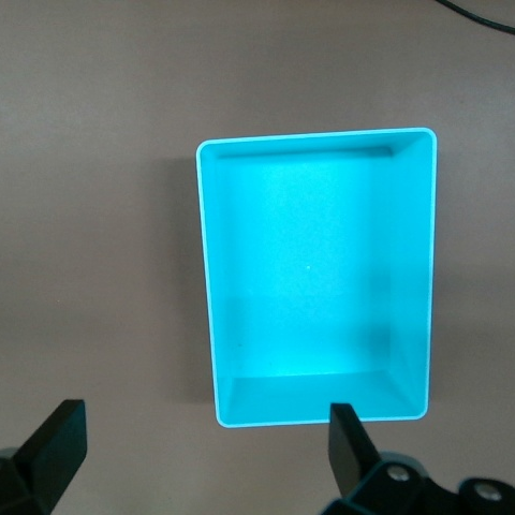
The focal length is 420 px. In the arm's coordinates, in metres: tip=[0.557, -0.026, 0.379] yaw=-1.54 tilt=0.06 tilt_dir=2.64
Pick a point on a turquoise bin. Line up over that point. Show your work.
Turquoise bin: at (318, 220)
Where the gripper would land: (236, 254)
Offset right in the image ≈ 0.103 m
Offset up in the image ≈ 0.044 m
Image right, in the arm's axes = (cos(yaw), sin(yaw)) = (cos(-1.54), sin(-1.54)) = (0.031, -1.000)
Image up, in the arm's axes = (-sin(yaw), cos(yaw)) = (1.000, 0.031)
Move = offset right * image right + offset up * image up = 0.103 * (0.031, -1.000) + 0.044 * (1.000, 0.031) = (0.047, -0.102) m
Target = tip + move = (0.557, -0.026) + (0.047, -0.102) = (0.604, -0.128) m
Distance to move = sqrt(0.047^2 + (-0.102)^2) = 0.112 m
Lined up to begin with (within 0.02 m)? 0.112 >= 0.02, so no
